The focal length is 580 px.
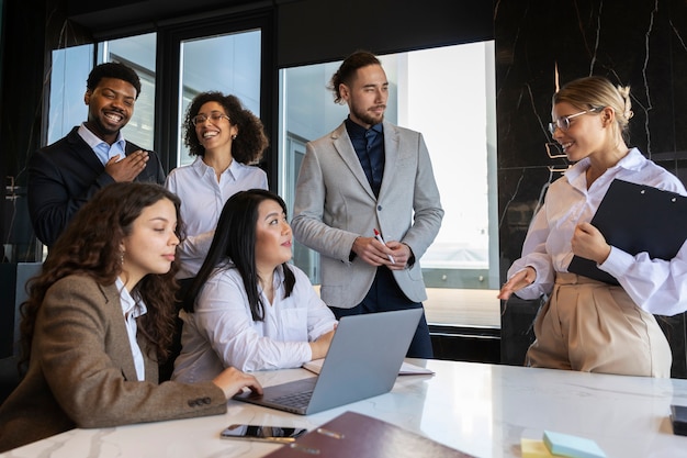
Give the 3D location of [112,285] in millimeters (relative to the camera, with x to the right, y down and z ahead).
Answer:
(-520, 126, 1298)

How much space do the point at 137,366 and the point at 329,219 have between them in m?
1.05

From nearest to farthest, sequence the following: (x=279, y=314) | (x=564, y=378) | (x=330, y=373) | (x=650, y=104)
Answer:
(x=330, y=373) < (x=564, y=378) < (x=279, y=314) < (x=650, y=104)

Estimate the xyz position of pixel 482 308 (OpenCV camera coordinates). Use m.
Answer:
(0.85, 0.48, 3.52)

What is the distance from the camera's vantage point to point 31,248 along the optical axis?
432 centimetres

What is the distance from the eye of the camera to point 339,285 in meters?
2.12

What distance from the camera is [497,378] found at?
1.34 m

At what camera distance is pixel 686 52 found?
9.29 feet

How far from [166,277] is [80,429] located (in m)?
0.70

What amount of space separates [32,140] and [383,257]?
3458mm

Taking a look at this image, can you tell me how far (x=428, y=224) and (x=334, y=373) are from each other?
1.27 metres

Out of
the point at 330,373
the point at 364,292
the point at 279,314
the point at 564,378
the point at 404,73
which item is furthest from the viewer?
the point at 404,73

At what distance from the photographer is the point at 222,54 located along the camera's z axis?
14.2 feet

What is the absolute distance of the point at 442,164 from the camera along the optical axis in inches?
145

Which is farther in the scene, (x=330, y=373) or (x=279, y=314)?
(x=279, y=314)

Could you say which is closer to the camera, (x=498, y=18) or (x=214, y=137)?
(x=214, y=137)

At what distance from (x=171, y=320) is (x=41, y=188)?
0.97 meters

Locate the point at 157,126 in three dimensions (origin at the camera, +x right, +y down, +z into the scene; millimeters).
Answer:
(-1421, -780, 4402)

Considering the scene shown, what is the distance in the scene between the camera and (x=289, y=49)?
4000mm

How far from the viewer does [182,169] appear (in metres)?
2.40

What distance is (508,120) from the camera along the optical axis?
10.4ft

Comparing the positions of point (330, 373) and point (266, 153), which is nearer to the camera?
point (330, 373)

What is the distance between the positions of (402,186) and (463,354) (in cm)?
161
